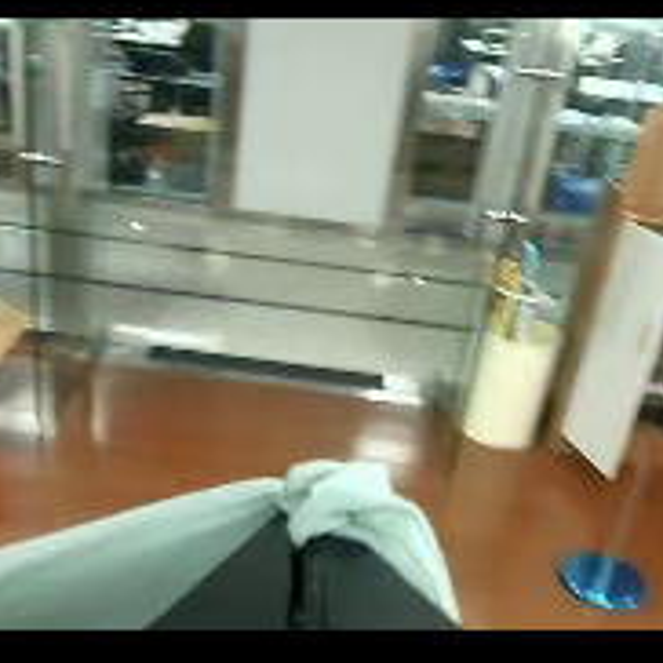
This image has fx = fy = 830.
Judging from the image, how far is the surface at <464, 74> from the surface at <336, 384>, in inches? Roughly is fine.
41 in
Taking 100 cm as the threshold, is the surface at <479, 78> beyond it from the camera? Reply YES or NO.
YES
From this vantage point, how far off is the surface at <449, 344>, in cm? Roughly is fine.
266 cm
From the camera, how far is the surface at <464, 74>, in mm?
2287 mm
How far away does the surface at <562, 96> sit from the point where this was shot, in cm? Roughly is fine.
228 cm
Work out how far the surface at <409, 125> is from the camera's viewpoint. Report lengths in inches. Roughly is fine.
93 in
